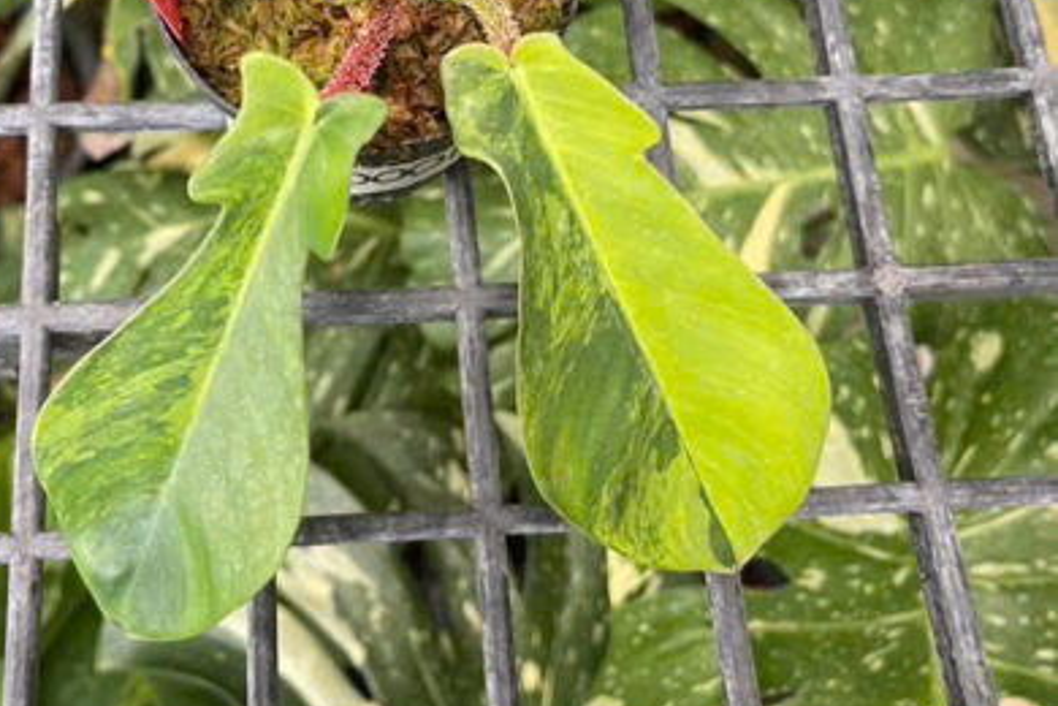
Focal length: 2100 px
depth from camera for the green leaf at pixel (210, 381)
approximately 17.1 inches
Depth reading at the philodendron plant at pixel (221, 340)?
approximately 17.2 inches
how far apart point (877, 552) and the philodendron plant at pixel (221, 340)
approximately 14.4 inches
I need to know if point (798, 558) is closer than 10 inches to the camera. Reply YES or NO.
NO
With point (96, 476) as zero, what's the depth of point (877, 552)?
approximately 11.5 inches
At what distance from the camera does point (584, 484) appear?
approximately 17.7 inches
